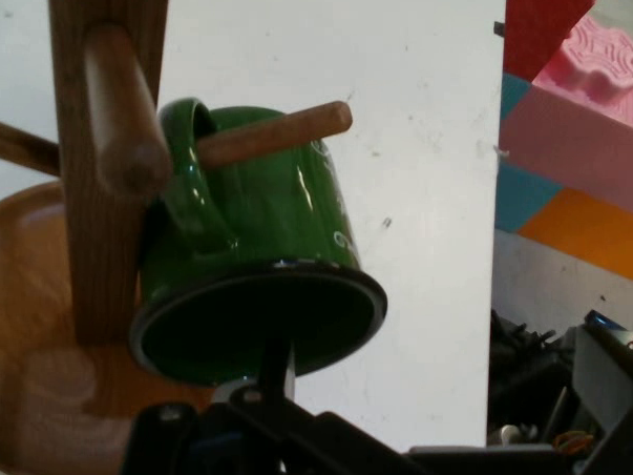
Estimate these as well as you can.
Check whether the distance from the camera to the spot at (41, 381) exceeds 100 mm. True or false?
true
Check whether the distance from the camera to the spot at (92, 35) exceeds 50 mm. True or false?
true
Check whether the distance from the camera to the spot at (596, 213) exceeds 2400 mm. True or false?
false
Check whether the distance from the camera to the spot at (205, 286) exceeds 400 mm. True or false?
false
Check whether the distance from the camera to the spot at (281, 77) exceeds 200 mm. True or false?
true
Check whether the distance from the camera to the spot at (527, 76) exceeds 1300 mm. True or false?
false
